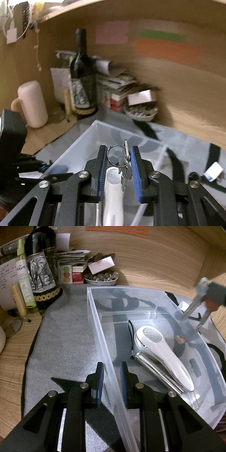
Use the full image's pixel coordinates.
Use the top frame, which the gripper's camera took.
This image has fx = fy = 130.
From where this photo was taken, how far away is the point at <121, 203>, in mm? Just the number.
175
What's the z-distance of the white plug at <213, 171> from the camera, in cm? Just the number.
20.4
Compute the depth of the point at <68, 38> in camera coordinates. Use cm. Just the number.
43.5
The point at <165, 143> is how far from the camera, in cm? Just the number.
32.9
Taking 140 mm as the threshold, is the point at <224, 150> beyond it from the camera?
Yep.
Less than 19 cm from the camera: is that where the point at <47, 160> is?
Nope.
